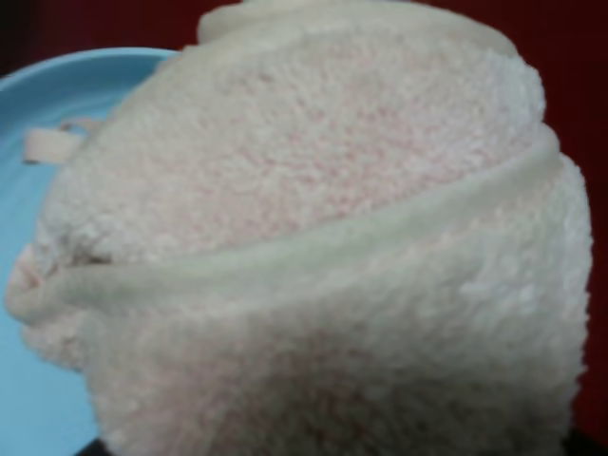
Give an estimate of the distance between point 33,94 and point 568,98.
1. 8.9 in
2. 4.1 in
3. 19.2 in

1

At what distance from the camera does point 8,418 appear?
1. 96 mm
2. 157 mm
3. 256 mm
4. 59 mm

3

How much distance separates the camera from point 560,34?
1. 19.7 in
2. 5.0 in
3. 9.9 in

3

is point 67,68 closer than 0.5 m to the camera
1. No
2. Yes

2

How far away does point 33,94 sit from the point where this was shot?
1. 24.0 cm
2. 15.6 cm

1

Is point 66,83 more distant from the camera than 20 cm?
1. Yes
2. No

1

